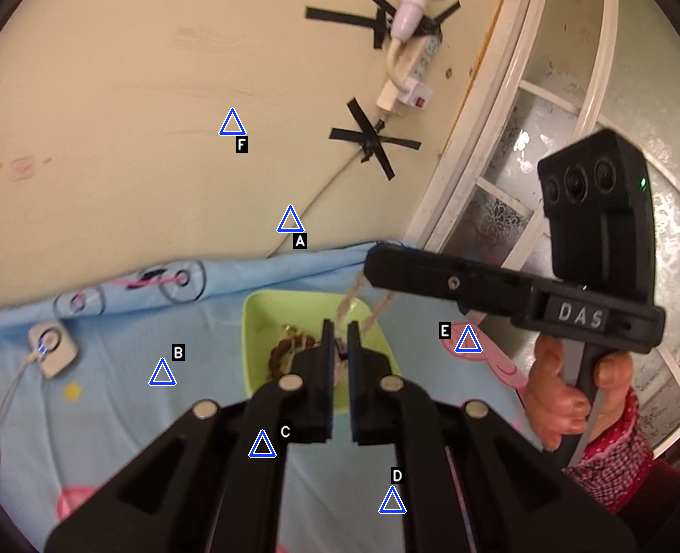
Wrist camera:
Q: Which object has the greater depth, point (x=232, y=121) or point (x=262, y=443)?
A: point (x=232, y=121)
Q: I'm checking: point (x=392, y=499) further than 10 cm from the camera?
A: yes
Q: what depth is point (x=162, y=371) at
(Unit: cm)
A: 25.5 cm
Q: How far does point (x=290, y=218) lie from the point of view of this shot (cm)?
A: 42.8 cm
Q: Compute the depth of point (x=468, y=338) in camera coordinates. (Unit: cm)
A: 47.9 cm
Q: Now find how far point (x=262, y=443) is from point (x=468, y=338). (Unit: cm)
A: 50.9 cm
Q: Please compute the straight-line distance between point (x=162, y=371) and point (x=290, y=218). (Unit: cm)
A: 29.5 cm
